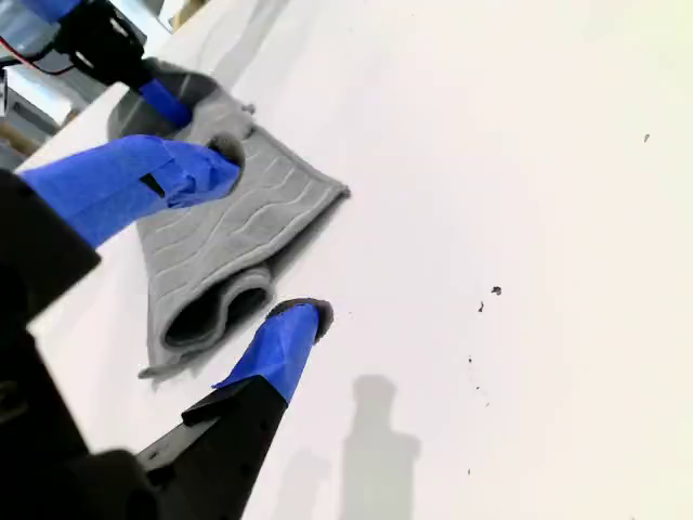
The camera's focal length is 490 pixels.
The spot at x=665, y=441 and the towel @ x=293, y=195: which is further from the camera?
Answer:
The towel @ x=293, y=195.
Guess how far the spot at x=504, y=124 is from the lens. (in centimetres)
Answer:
23.9 centimetres.
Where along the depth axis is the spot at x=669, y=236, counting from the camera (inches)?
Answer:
6.6 inches.
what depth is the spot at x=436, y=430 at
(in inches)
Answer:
7.0 inches.
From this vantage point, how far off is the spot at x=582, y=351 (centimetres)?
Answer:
16.4 centimetres.
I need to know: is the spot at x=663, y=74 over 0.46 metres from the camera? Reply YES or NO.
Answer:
NO.
